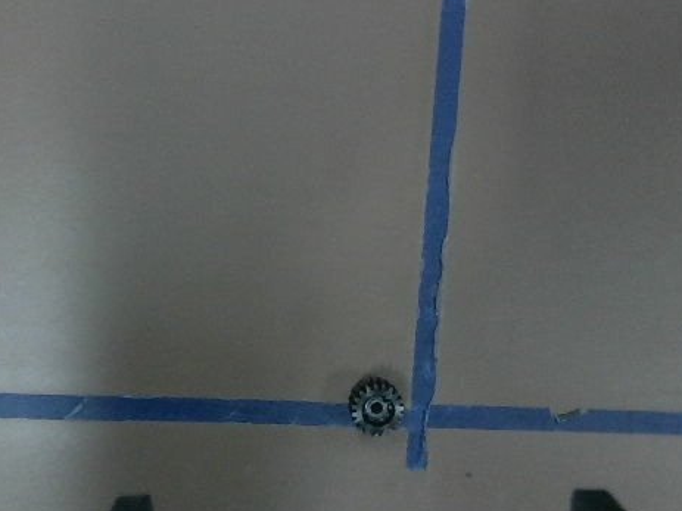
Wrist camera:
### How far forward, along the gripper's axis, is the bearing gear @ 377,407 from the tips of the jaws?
116 millimeters

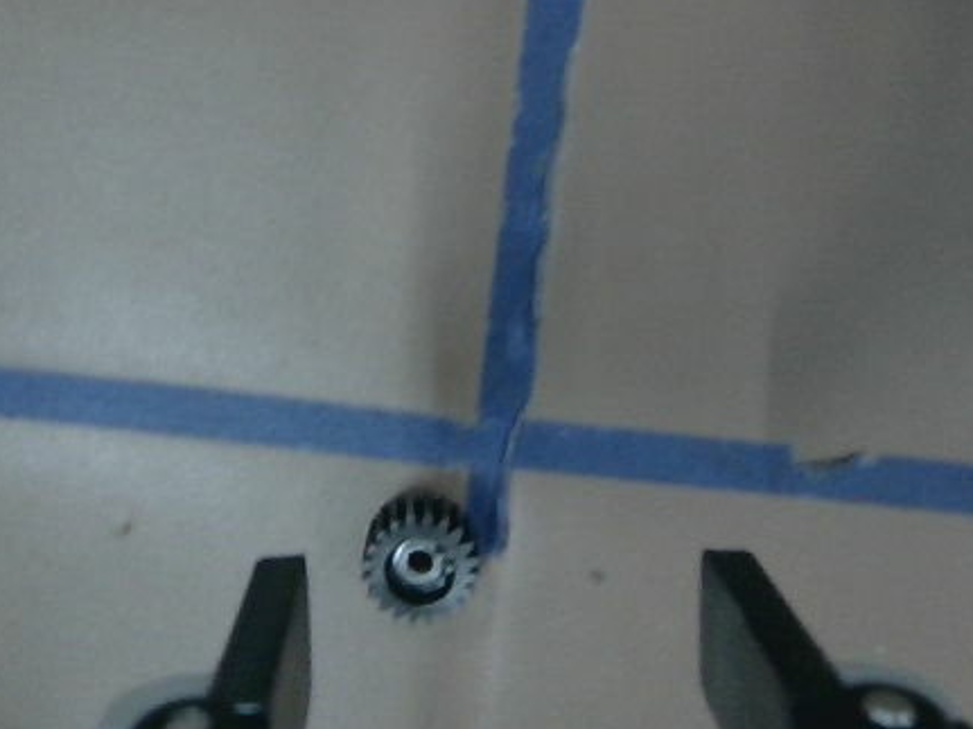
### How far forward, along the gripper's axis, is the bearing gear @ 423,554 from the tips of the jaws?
37 millimeters

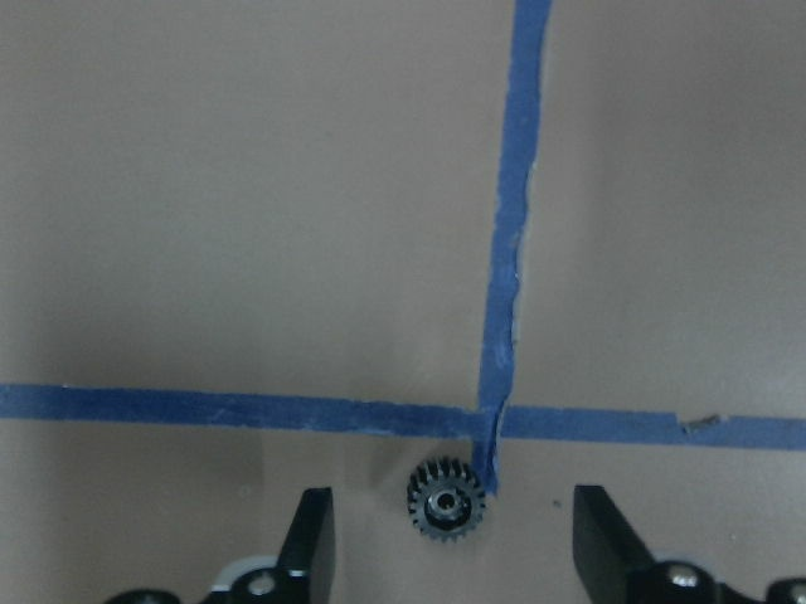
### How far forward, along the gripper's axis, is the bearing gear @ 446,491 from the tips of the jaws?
7 millimeters

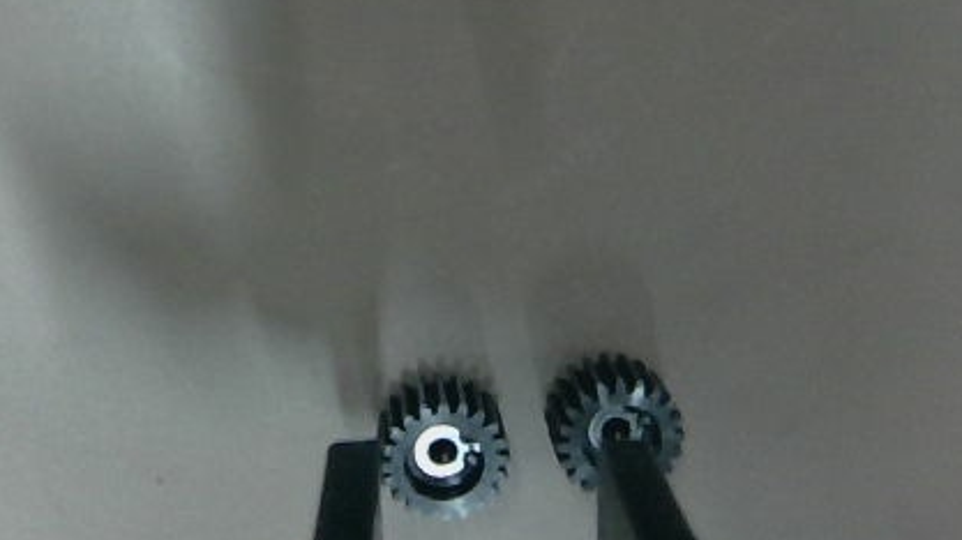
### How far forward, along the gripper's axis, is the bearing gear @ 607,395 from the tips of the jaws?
16 millimeters

